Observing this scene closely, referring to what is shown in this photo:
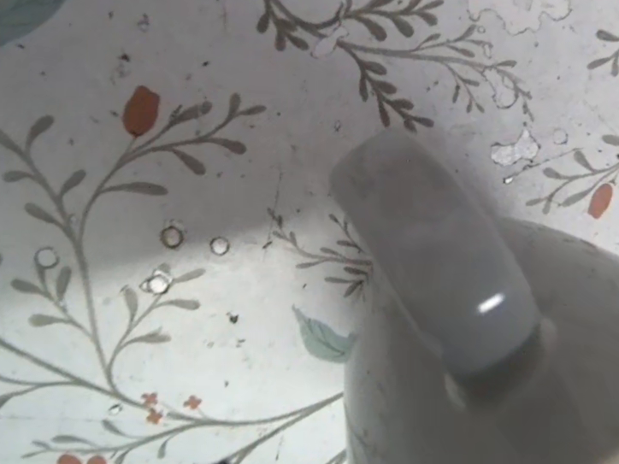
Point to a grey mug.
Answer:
(551, 416)

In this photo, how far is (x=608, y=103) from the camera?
152 millimetres

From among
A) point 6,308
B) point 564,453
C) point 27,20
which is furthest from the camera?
point 6,308

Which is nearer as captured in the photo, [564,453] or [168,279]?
[564,453]

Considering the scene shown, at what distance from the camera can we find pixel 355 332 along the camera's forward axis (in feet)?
0.55

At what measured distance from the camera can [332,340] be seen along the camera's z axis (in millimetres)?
167

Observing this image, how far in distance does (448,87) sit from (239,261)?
70mm

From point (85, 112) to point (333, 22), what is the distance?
0.201 ft

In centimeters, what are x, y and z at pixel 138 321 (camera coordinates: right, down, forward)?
(-4.2, 2.0, 16.0)

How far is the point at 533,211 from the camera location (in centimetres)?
16.0

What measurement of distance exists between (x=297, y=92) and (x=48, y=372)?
3.60 inches

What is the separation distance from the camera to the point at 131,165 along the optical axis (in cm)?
14.7

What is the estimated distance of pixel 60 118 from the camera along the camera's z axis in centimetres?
14.2

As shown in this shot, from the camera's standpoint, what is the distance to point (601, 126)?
15.5 cm

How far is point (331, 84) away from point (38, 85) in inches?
2.60

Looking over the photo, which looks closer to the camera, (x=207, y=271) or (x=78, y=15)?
(x=78, y=15)

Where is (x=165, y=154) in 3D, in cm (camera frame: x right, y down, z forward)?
(-3.4, -1.9, 14.7)

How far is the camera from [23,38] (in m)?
0.14
